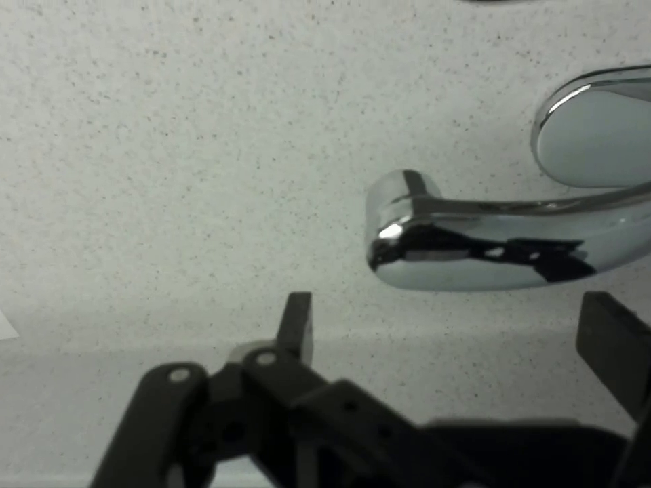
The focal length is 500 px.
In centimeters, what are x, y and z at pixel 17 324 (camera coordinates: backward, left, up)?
(-37.8, 22.7, -6.0)

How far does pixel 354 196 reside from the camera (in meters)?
0.285

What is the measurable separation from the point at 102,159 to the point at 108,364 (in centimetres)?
16.2

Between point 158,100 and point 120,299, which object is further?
point 120,299

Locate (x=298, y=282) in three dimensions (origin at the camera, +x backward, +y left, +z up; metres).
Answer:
(-0.329, 0.017, -0.026)

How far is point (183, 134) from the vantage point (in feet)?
0.892

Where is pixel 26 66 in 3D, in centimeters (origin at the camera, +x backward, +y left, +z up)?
(-25.7, 15.0, 9.0)

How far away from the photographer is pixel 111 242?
323mm

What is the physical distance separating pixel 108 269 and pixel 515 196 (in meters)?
0.262

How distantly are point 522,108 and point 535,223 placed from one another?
14.3 centimetres

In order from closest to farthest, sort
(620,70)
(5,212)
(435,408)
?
(620,70), (435,408), (5,212)

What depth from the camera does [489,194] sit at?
27.5 centimetres

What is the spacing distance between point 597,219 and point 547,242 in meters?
0.015

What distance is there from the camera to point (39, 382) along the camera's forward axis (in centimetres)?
36.6

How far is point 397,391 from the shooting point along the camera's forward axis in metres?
0.309

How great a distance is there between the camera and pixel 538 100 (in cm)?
24.1

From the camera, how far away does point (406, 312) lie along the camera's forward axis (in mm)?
334

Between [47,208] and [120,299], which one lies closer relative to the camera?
[47,208]

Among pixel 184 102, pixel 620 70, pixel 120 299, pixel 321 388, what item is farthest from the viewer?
pixel 120 299

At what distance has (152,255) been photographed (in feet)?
1.070

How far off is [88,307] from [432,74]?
0.283 metres

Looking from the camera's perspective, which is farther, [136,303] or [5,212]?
[136,303]

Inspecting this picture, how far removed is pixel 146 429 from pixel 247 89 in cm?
19.6
